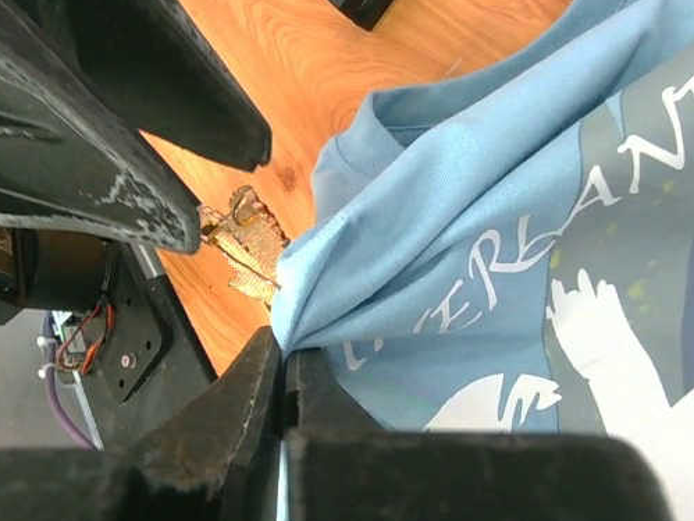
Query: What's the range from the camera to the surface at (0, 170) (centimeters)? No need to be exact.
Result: 13
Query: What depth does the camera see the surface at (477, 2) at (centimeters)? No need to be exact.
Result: 28
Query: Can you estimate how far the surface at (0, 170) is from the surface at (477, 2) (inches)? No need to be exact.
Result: 9
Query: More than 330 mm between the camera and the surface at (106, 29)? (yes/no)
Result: No.
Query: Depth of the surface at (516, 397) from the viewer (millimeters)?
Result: 192
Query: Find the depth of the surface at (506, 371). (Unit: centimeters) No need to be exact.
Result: 19
